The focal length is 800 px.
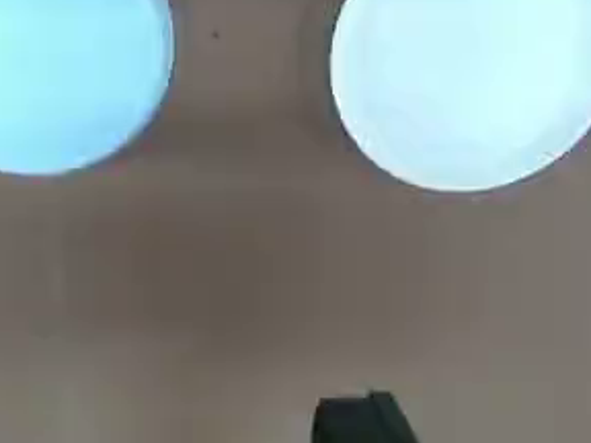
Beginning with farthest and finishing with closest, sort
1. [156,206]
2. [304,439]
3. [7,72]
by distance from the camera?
[304,439], [156,206], [7,72]

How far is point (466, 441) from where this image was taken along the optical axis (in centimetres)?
67.2

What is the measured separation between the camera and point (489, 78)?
0.51m

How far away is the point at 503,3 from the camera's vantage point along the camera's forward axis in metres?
0.49

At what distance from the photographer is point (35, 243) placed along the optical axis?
54.9 centimetres

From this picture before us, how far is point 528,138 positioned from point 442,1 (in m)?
0.11

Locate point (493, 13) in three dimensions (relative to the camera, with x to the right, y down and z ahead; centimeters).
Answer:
(12.0, -12.8, 49.5)

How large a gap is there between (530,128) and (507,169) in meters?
0.03

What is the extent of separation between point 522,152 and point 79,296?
0.32 m

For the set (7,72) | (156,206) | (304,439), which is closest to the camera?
(7,72)

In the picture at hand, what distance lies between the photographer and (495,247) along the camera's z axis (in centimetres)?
59.2

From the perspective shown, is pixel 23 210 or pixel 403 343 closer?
pixel 23 210

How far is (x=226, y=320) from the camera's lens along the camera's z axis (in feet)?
1.96

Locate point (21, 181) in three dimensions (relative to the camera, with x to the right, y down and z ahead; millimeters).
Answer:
(-188, -27, 527)

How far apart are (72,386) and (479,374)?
0.31 meters

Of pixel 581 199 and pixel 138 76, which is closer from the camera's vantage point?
pixel 138 76

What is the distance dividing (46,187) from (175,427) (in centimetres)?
22.6

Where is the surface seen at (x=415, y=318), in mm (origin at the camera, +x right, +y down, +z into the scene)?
(87, 71, 612)

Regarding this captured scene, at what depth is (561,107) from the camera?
52.2 centimetres

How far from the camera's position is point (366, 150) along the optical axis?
0.52 m

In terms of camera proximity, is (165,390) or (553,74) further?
(165,390)

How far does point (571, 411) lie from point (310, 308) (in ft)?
0.77

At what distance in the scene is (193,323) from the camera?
1.948 feet
